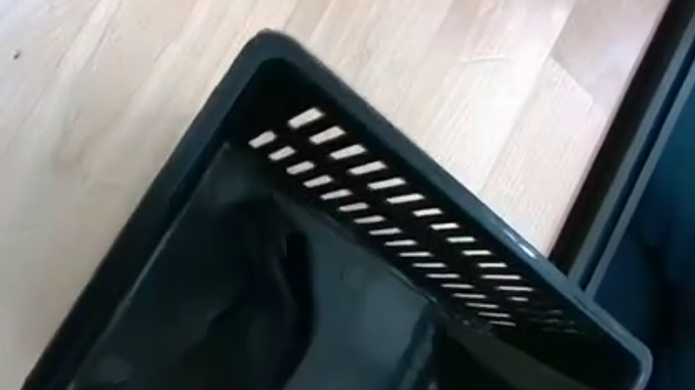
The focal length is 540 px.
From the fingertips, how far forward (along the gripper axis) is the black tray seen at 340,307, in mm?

70 mm

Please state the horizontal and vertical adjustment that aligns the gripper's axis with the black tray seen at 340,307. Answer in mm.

right by 6 mm, then down by 29 mm

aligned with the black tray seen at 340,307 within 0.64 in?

nope

